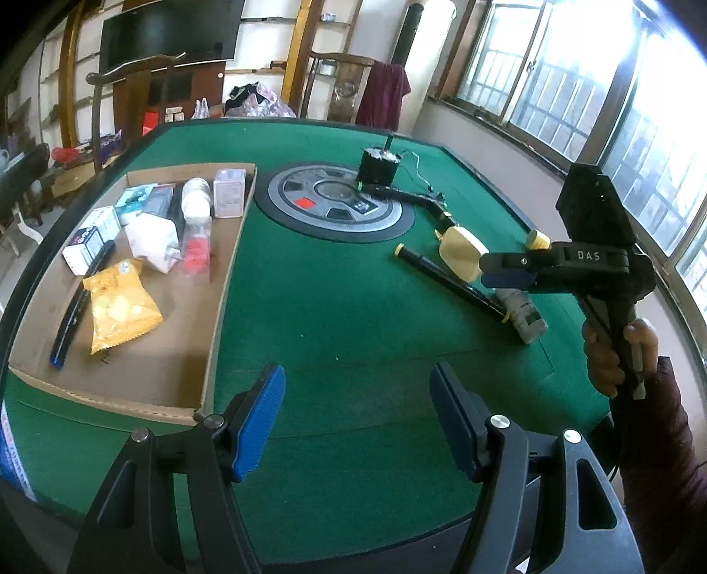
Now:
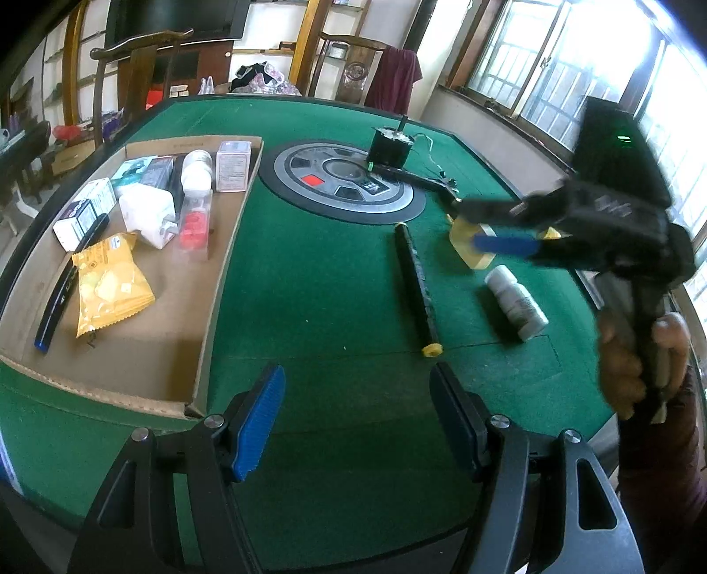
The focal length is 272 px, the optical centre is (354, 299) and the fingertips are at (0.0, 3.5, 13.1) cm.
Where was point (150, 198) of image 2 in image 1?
[154, 227]
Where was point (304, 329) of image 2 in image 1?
[301, 343]
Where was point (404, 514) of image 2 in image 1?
[401, 510]
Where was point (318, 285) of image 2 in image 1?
[314, 302]
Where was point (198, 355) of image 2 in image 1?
[204, 368]
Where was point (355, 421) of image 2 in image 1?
[354, 425]
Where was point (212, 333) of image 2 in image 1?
[217, 348]
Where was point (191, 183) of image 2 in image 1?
[192, 210]
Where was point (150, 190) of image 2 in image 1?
[153, 219]
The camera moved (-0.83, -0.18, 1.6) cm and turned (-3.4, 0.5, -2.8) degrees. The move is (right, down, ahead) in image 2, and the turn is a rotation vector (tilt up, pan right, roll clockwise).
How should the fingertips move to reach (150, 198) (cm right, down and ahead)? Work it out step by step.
Match in image 1: (154, 227)
Lens distortion: too large to triangulate
Estimated depth: about 15.3 cm
Right of the camera: about -15.6 cm
Down from the camera: about -7.7 cm
From the fingertips = (right, down, depth) - fingertips = (-15.6, -7.7, 15.3) - (0.0, 3.5, 13.1) = (-15.6, -11.2, 2.2) cm
Between the fingers? no
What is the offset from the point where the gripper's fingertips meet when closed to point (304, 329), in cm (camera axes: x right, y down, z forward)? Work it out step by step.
Match in image 1: (301, 343)
Lens distortion: small
With the camera's turn undone = (301, 343) rotated by (3.4, -0.5, 2.8) degrees = (297, 324)
Shift in x = 297 - 304 = -7 px, too small to triangulate
Estimated depth: about 18.4 cm
Right of the camera = (x - centre x) * depth / focal length = (304 - 354) * 18.4 / 272 = -3.4 cm
Down from the camera = (y - centre y) * depth / focal length = (329 - 299) * 18.4 / 272 = 2.0 cm
From the fingertips = (right, down, depth) - fingertips = (-3.4, 2.0, 18.4) - (0.0, 3.5, 13.1) = (-3.4, -1.5, 5.3) cm
Between the fingers? no
